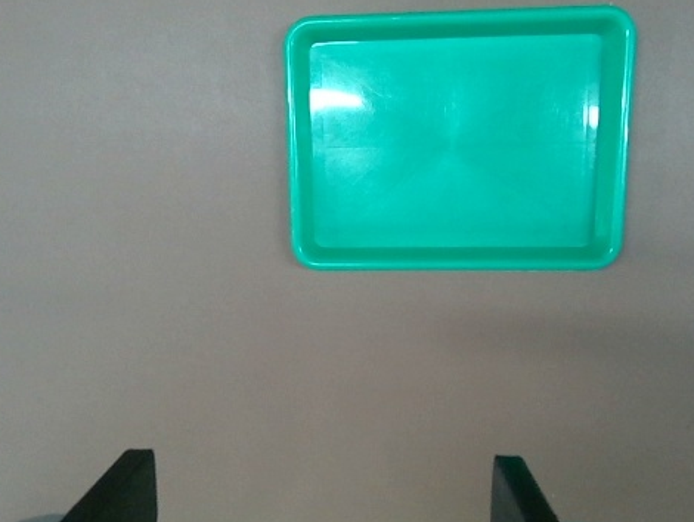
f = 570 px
camera to the point at (566,53) distance pls
Report lengths in mm.
565 mm
The point at (536,166) is how far from the camera? Report lengths in mm.
587 mm
How far off is the point at (566,53) from the point at (536,166)? Report lengths in mm.
112 mm
farther from camera: the point at (505,43) than the point at (158,386)? Reply YES or NO.
NO
How far does the point at (322,28) lie from the point of view of this shot? Report lengths in mm.
572 mm
Would you say the point at (632,469) lies more than 410 mm from where the camera is? Reply YES or NO.
YES
